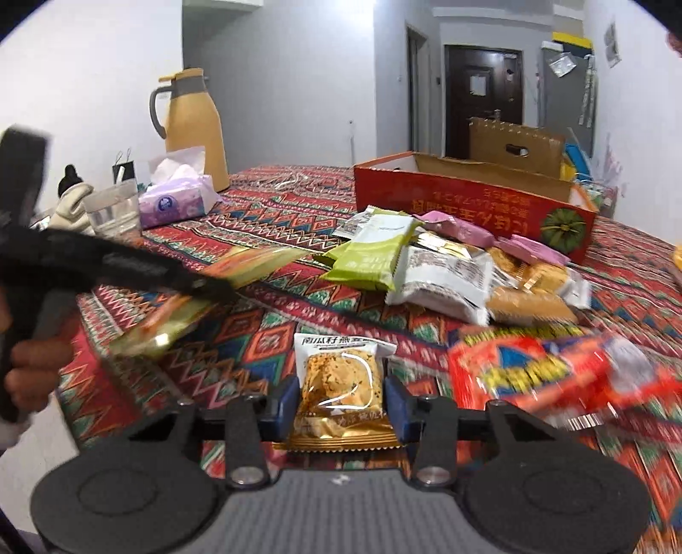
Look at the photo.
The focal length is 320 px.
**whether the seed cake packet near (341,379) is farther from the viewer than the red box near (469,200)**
No

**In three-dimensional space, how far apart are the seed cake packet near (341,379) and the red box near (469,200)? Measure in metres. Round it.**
0.31 m

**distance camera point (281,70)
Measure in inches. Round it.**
Maybe 103 in.

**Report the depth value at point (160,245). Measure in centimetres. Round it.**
Depth: 40 cm.

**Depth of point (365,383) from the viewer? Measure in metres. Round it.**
It's about 0.13 m away.

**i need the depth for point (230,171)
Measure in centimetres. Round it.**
Somewhere near 376 cm.

